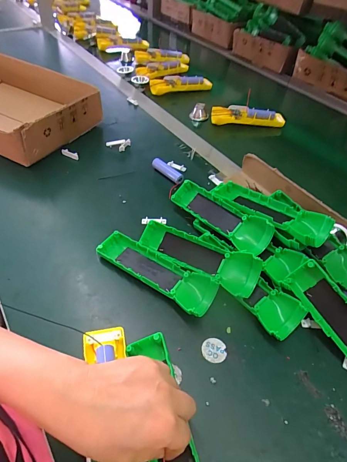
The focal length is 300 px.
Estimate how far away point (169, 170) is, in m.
0.52
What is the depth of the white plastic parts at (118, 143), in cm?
58.6
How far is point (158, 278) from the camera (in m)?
0.37
